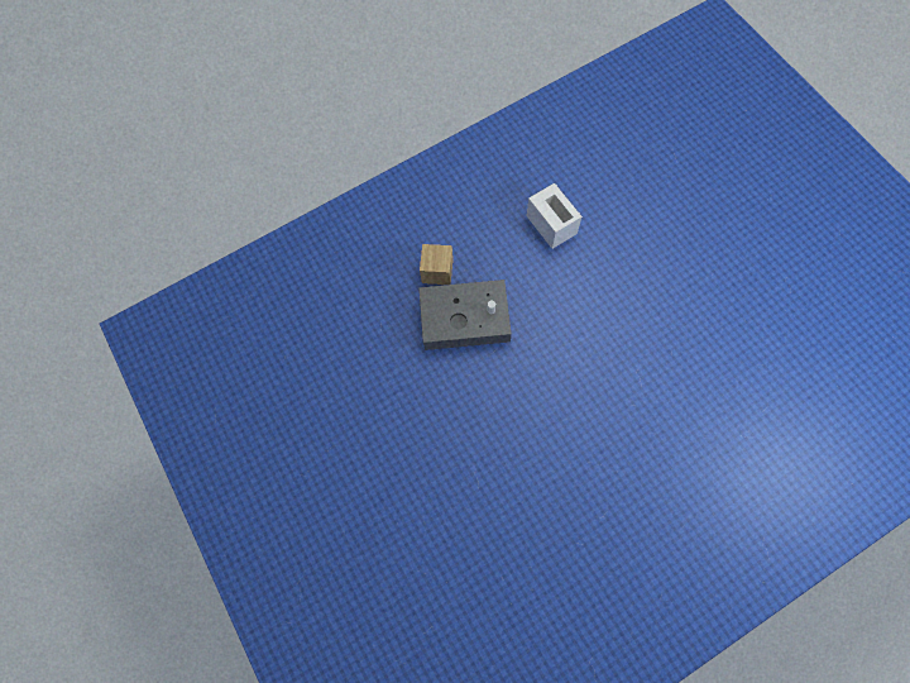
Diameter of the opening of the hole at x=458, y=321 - 3 centimeters
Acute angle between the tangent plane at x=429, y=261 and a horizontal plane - 0°
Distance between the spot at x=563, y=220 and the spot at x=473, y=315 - 23 centimeters
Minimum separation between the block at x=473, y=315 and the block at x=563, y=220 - 11 centimeters
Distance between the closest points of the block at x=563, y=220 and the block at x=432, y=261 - 14 centimeters
